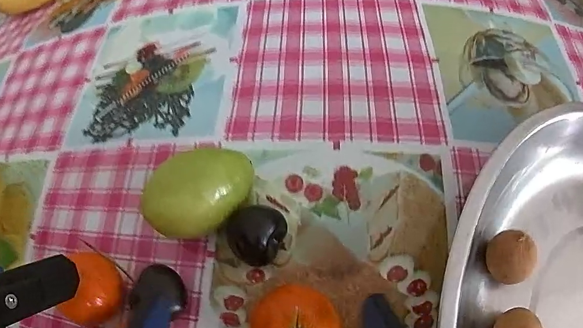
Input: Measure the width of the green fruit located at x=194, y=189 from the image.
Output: Close to 2.0 inches.
